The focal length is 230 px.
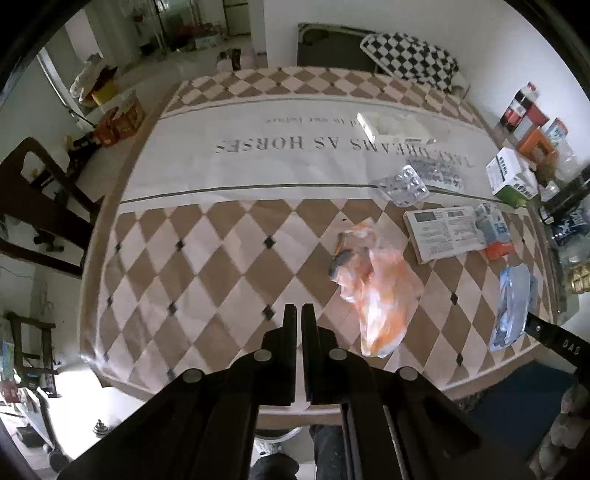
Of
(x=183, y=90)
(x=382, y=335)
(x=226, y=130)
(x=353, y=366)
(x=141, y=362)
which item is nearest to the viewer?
(x=353, y=366)

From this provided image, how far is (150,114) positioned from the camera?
391 millimetres

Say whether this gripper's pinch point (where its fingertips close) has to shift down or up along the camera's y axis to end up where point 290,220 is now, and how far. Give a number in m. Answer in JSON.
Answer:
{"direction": "up", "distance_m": 0.073}

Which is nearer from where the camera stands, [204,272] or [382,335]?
[382,335]

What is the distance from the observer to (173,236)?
0.904ft

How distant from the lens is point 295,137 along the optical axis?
0.338 meters

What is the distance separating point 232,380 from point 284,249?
210mm

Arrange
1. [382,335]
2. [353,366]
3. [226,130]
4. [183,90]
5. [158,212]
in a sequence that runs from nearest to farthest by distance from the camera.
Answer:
[353,366]
[382,335]
[158,212]
[226,130]
[183,90]

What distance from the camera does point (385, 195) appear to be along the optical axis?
298 mm

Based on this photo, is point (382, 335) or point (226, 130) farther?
point (226, 130)

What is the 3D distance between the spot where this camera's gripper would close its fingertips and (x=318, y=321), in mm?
120

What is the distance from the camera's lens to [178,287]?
0.825 feet

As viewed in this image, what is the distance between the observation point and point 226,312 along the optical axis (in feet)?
0.795

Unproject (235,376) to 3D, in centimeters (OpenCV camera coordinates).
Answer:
(-2.1, 4.2, 6.6)

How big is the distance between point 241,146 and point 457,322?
16.29 inches

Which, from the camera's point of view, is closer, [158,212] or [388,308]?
[388,308]

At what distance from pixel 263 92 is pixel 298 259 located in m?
0.379

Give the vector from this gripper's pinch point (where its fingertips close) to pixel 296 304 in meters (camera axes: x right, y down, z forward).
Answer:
(-0.001, 0.024, 0.116)

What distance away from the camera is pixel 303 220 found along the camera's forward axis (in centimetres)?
28.3

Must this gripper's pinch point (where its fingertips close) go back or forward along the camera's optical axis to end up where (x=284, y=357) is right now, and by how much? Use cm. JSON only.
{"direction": "back", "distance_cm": 4.9}

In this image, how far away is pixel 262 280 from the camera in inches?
10.08

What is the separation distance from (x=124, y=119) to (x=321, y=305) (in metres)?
2.088

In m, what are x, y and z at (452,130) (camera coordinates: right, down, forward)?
(0.351, -0.272, 0.369)

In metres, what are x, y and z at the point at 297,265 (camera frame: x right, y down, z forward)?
(0.000, 0.017, 0.262)

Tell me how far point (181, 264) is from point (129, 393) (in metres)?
0.212

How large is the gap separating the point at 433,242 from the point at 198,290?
311 mm

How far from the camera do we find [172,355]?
0.727 feet
